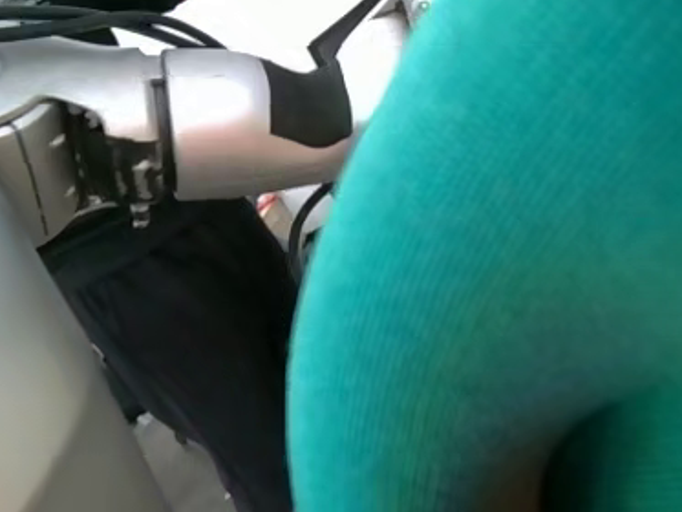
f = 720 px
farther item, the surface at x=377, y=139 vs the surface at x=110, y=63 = the surface at x=110, y=63
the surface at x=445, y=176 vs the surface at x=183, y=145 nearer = the surface at x=445, y=176
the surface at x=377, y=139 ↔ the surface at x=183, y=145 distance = 28.2 centimeters
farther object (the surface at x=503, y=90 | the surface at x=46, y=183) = the surface at x=46, y=183
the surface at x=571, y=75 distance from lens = 4.6 centimeters
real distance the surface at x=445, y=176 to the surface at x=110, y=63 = 29.0 centimeters
